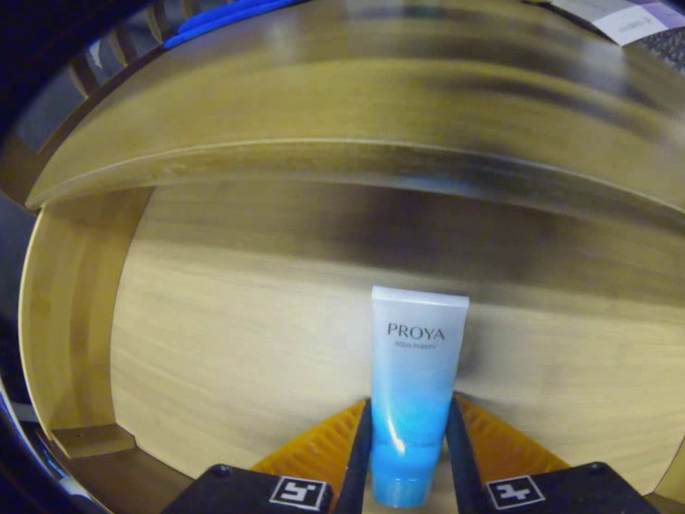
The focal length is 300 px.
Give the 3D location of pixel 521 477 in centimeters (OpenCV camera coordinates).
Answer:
(4.6, 7.1, 4.8)

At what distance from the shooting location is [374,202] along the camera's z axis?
165 mm

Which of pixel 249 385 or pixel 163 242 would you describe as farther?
pixel 163 242

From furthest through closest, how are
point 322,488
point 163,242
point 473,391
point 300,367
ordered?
point 163,242 > point 300,367 > point 473,391 > point 322,488

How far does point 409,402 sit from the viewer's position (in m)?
0.109

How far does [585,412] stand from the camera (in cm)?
10.1

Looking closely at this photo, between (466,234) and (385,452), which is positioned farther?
(466,234)

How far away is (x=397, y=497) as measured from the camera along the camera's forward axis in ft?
0.319

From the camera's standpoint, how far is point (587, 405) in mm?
102

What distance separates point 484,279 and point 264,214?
0.442 feet

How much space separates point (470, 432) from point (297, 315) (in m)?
0.106

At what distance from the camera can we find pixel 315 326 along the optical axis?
15.0 cm

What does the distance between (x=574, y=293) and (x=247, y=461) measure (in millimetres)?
229

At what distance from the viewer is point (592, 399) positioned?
0.103 metres

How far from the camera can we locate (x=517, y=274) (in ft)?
0.449

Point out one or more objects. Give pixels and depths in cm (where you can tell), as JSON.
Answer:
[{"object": "blue toothbrush-like handle", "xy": [249, 7]}, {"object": "wooden countertop", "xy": [406, 90]}, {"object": "patterned cloth", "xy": [673, 40]}, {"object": "white-to-blue squeeze tube", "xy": [413, 385], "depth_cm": 10.9}, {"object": "pulled-out wooden drawer", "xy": [231, 339], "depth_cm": 15.5}]

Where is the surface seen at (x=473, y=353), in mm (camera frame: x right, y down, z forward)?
(64, 55, 130)

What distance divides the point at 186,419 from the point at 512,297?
219mm
